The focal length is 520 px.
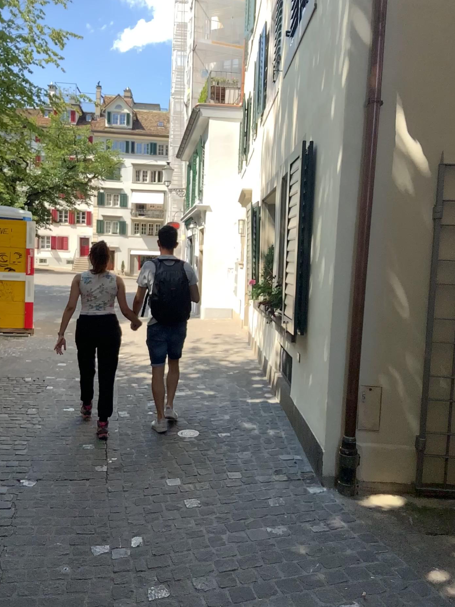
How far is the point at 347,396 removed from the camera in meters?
3.38

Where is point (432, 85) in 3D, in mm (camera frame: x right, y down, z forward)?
(1272, -1348, 3245)

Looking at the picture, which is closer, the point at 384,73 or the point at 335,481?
the point at 384,73

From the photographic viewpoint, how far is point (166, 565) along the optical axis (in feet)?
8.52

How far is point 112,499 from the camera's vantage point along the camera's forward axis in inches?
129

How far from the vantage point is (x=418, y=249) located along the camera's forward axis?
3.33 meters

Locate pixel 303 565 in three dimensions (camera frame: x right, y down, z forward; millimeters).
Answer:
(374, 1293, 2606)

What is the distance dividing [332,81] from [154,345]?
2520mm

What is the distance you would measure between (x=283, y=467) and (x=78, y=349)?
2040 mm

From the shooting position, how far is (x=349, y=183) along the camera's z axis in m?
3.32

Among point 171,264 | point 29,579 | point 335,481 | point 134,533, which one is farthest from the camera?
point 171,264

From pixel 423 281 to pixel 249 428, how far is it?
6.79 ft

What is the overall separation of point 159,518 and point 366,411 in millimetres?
1477

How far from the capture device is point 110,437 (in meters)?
4.37

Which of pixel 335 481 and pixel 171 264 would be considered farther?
pixel 171 264

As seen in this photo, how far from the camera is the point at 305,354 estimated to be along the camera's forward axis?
4.11 meters

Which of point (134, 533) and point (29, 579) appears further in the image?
point (134, 533)

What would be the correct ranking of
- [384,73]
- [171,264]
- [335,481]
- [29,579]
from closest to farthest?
[29,579] < [384,73] < [335,481] < [171,264]

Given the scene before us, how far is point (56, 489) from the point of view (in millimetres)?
3357

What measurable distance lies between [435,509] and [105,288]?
2.98 meters

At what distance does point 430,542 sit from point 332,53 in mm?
3186

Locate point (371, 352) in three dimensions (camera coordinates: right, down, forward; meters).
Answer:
(0.94, 0.32, 3.43)

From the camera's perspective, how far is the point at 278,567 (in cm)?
259
